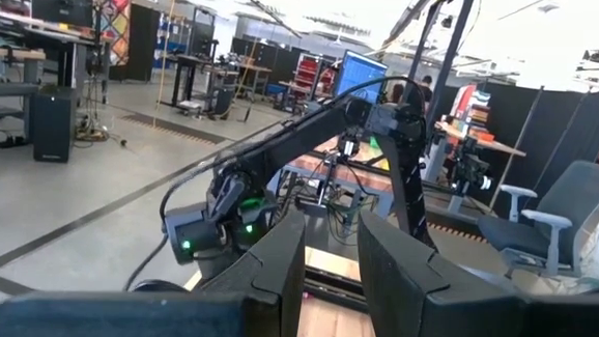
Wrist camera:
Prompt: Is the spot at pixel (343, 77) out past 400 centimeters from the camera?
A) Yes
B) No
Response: B)

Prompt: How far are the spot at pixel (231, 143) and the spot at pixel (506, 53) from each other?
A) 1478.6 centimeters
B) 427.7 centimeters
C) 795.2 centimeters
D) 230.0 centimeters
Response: B)

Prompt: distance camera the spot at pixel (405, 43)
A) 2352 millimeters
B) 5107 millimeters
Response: B)

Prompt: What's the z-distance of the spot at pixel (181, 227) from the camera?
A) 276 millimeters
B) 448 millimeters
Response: B)

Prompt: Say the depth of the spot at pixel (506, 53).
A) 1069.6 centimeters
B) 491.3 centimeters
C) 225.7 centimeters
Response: B)

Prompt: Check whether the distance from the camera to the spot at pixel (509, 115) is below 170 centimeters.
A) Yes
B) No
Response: B)

